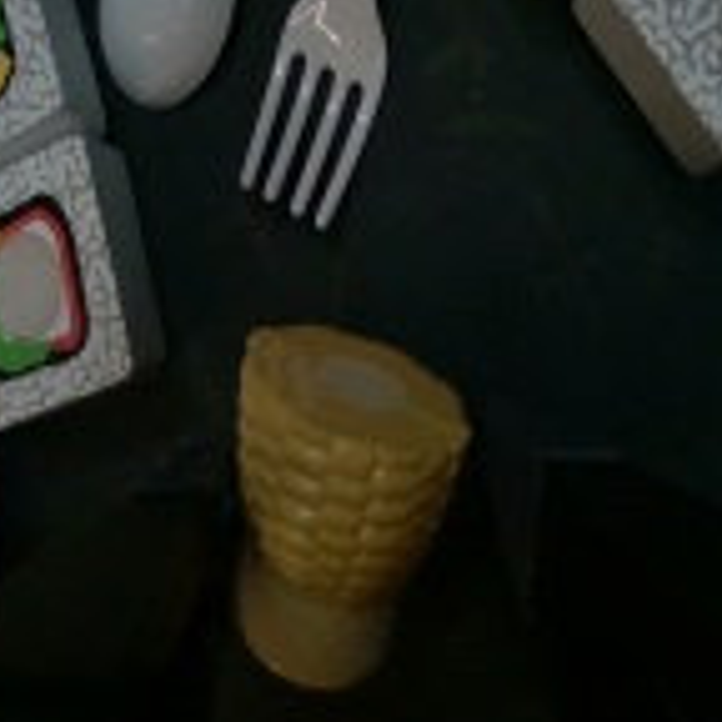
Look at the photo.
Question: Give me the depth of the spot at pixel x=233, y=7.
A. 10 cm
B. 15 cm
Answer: B.

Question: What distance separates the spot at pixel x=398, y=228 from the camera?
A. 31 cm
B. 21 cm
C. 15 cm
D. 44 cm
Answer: C.

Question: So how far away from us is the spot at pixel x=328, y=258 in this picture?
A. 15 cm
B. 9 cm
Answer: A.

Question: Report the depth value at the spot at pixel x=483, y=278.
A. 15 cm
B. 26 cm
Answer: A.

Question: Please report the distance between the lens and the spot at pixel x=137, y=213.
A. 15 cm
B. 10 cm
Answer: A.

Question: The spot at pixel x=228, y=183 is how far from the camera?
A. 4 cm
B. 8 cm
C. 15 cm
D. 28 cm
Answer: C.

